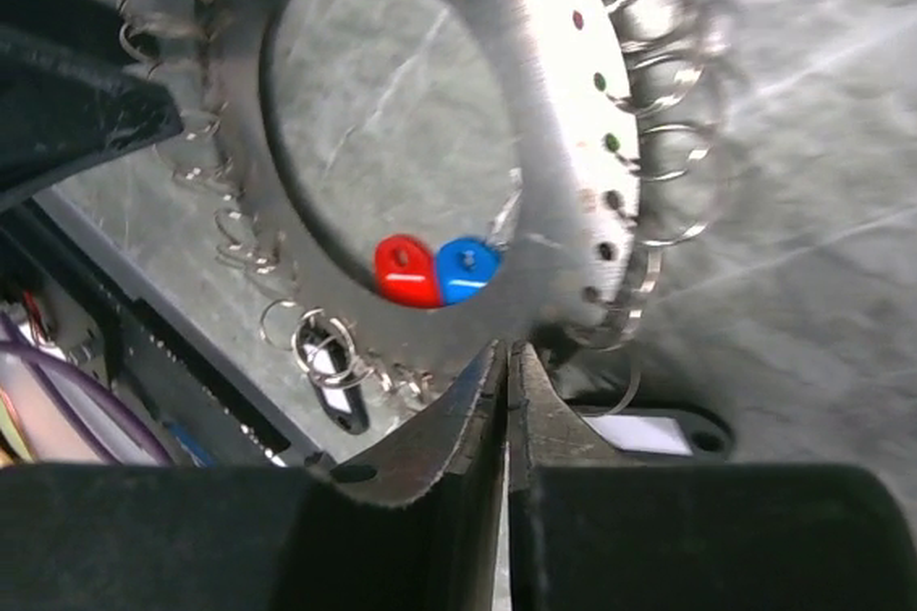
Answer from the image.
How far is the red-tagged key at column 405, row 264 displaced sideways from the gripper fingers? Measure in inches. 1.1 inches left, approximately.
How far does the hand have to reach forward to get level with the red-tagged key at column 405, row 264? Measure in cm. Roughly 3.3 centimeters.
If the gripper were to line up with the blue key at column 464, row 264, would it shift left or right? Left.
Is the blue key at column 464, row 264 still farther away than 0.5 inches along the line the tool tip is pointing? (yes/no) Yes
